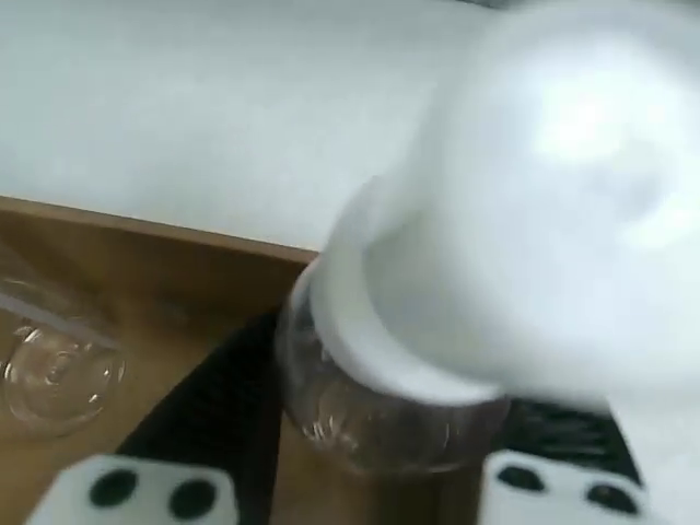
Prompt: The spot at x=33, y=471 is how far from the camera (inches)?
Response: 6.1

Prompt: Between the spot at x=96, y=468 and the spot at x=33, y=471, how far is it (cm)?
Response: 11.0

